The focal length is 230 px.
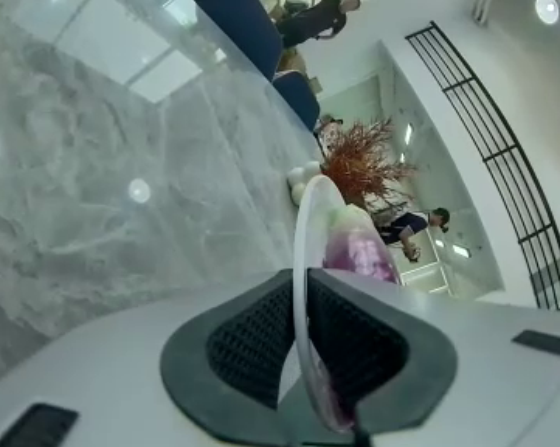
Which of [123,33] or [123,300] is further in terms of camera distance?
[123,33]

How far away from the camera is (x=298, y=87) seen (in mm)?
788

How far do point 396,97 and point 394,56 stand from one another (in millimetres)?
1384

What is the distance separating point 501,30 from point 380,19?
2.75m

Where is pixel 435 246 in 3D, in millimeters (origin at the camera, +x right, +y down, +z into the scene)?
(4602, 897, 6427)

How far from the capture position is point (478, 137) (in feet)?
9.80

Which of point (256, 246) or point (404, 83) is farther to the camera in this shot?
point (404, 83)

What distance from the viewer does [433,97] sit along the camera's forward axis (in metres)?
3.10

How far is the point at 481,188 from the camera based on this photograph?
289.5 cm

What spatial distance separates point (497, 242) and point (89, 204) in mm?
4322

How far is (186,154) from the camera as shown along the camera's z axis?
9.91 inches

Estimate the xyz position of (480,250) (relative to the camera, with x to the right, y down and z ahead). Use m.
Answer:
(3.482, 0.698, 3.476)

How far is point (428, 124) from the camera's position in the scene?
3438mm

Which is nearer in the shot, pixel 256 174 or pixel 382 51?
pixel 256 174

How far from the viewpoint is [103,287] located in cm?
14.3

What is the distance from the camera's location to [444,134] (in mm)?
3076

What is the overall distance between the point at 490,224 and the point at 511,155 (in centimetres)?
124.9
